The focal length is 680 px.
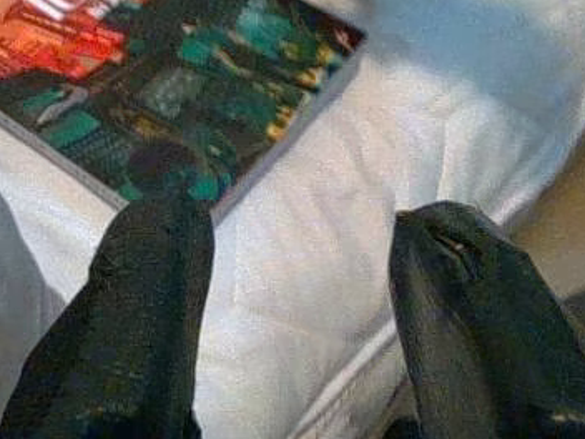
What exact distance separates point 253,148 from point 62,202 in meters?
0.087

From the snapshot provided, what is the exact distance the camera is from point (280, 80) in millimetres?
324

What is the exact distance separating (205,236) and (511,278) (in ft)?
0.134

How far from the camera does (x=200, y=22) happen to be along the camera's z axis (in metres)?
0.332

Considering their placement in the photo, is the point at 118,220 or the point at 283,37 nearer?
the point at 118,220

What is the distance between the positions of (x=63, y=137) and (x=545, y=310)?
256 mm

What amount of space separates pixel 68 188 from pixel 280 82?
110 millimetres

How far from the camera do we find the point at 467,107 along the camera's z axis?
0.374m

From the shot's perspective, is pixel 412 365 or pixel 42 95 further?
pixel 42 95

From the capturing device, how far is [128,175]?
0.288m

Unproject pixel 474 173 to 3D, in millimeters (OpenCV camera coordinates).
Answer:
(98, -25, 376)

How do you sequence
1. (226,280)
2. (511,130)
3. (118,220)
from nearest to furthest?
(118,220)
(226,280)
(511,130)

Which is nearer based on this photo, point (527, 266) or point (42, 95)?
point (527, 266)

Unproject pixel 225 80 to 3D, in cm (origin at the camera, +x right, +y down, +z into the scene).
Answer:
(-3.2, -6.6, 31.9)

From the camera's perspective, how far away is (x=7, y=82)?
0.302 metres

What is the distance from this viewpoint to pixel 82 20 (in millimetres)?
322

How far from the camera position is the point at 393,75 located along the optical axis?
1.165 feet

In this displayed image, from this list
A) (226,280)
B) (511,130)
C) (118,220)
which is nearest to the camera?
(118,220)

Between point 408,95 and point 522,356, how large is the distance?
11.76 inches

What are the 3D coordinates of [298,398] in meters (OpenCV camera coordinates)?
(0.002, 0.077, 0.302)

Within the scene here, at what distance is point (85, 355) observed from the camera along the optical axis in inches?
2.62

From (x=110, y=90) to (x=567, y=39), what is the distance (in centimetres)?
28.7

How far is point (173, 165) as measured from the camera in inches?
11.61
